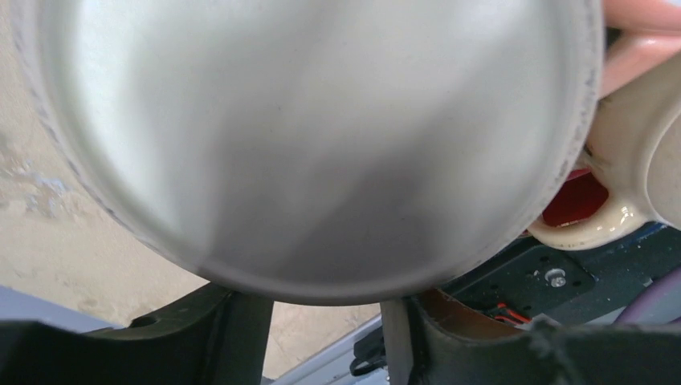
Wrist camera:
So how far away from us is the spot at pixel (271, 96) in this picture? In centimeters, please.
7.7 centimeters
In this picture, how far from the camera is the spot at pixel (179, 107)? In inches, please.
3.1 inches
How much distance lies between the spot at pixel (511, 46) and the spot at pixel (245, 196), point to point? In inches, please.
2.7 inches
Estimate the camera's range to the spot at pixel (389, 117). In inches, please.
3.1 inches
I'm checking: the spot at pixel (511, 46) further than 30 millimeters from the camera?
yes
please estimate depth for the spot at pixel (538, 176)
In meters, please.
0.083 meters
